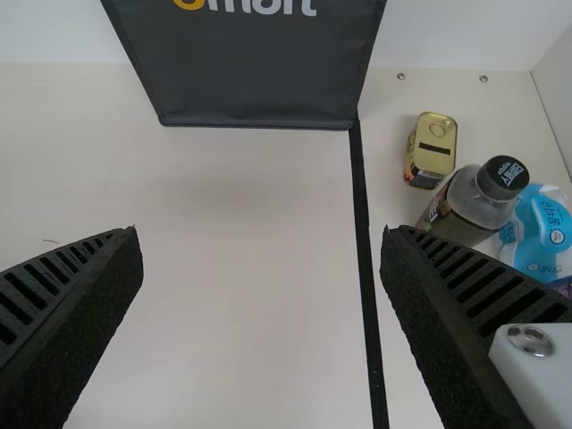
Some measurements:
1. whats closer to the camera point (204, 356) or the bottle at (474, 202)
The bottle at (474, 202).
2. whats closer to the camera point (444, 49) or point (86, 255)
Point (86, 255).
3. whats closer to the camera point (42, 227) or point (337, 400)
Point (337, 400).
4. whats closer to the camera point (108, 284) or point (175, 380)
Point (108, 284).
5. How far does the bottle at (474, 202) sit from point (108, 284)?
0.343 m.
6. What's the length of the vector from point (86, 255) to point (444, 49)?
0.639 m.
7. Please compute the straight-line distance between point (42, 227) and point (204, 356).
0.284 m.
